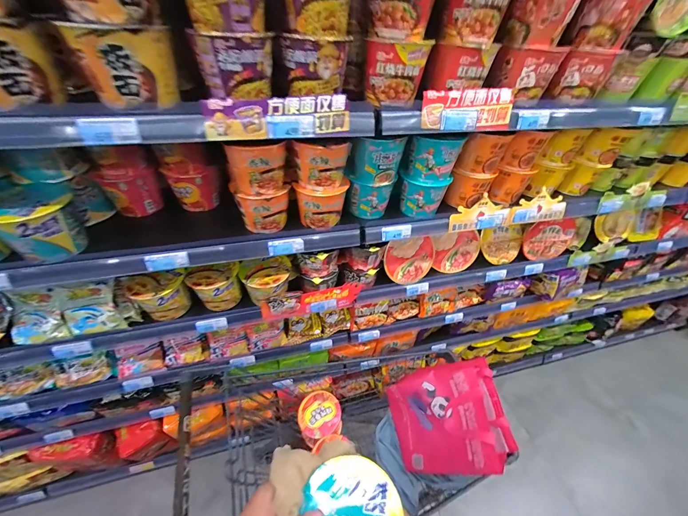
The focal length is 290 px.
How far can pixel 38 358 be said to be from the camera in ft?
2.351

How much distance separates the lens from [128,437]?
102.8 centimetres

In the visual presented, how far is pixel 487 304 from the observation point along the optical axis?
3.871ft

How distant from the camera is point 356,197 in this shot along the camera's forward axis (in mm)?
729

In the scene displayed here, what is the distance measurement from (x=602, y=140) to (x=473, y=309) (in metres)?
0.684

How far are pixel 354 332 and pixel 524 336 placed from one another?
3.321ft

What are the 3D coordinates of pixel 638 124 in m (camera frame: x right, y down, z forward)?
(0.738, -0.334, 0.727)

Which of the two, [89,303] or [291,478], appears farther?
[89,303]

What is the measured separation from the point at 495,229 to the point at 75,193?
117.6 centimetres

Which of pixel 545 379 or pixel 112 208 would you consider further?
pixel 545 379

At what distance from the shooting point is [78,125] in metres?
0.454

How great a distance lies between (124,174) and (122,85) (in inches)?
11.21

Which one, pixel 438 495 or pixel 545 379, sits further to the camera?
pixel 545 379

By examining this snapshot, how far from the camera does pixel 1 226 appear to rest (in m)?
0.504

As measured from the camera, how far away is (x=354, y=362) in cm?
118.8

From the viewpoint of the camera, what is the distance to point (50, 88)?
1.420ft

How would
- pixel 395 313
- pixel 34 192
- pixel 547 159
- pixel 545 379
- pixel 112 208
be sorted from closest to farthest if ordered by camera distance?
1. pixel 34 192
2. pixel 112 208
3. pixel 547 159
4. pixel 395 313
5. pixel 545 379

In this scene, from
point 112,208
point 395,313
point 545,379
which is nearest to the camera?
point 112,208

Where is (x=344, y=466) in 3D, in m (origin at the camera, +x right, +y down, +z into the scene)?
(0.000, 0.301, 0.419)

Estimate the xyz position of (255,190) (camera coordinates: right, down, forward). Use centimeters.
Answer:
(-18.6, -14.2, 61.0)

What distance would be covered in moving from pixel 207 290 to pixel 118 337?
268 mm

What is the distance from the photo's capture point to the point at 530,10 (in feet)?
1.731

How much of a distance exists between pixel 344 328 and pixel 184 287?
0.547 m
